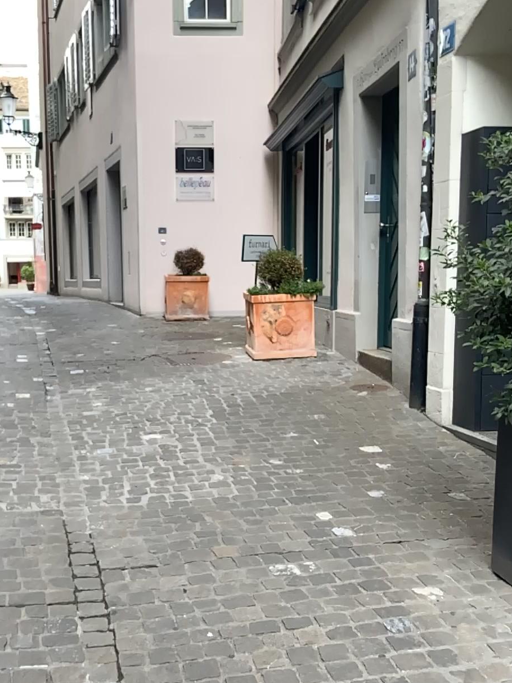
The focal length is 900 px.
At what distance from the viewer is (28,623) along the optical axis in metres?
2.87

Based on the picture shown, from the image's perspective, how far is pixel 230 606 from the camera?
3.03m

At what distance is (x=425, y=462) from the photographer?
4651mm

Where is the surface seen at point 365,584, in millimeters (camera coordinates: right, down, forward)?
(391, 866, 3179)

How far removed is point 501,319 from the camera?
308cm

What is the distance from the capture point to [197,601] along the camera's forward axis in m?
3.06

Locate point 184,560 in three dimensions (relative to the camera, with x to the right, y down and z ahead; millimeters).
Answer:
(-276, 845, 3427)

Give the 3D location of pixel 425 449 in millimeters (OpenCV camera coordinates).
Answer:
(912, 589, 4891)

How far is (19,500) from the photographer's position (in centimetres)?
403

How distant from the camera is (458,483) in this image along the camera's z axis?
14.1ft

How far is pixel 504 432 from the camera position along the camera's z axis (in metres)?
3.07

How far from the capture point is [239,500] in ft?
13.4
